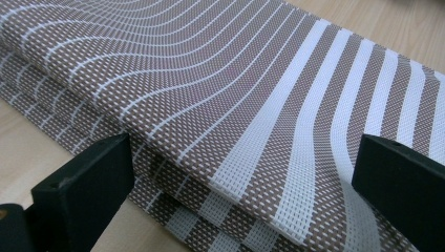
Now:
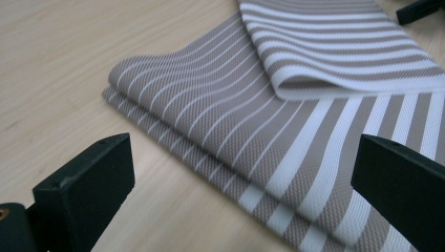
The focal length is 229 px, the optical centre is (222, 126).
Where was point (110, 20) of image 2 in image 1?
out of view
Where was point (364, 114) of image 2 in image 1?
[336, 97]
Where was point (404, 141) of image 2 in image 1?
[380, 129]
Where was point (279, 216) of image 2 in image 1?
[223, 244]
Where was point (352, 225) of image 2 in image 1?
out of view
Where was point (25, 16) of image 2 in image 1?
out of view
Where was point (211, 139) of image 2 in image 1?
hidden
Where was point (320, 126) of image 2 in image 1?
[283, 113]
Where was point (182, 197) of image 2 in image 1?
hidden
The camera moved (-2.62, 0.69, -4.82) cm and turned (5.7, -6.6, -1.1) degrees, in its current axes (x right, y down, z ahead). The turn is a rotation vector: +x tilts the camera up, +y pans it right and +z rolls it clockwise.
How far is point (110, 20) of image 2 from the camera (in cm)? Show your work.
Same point in image 1: out of view, so can't triangulate
Depth ≈ 29.2 cm
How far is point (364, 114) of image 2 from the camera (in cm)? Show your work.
Same point in image 1: (336, 97)
Lens distortion: small
Corrected for the turn = (336, 97) rotated by (-5.7, 6.6, 1.1) degrees = (370, 121)
Parallax in y = 121 - 114 = 7 px, too small to triangulate
Depth ≈ 21.1 cm
